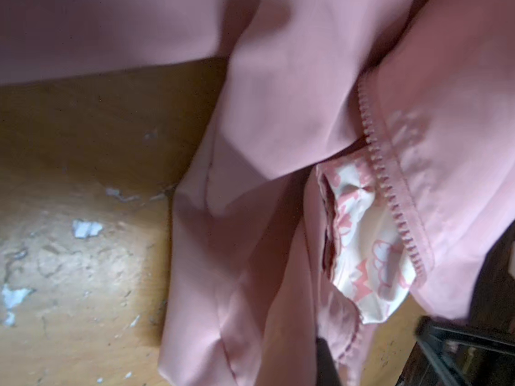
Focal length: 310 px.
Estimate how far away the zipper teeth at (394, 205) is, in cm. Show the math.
Physical size ≈ 7.7 cm
Edges: (357, 87), (419, 281)
Size in the image = √((419 - 357)² + (281 - 87)²) = 204 px
Depth = focal length · physical size / size in the image = 310 · 7.7 / 204 = 11.7 cm
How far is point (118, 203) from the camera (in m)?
0.10
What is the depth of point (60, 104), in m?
0.08
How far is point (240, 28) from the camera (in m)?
0.10
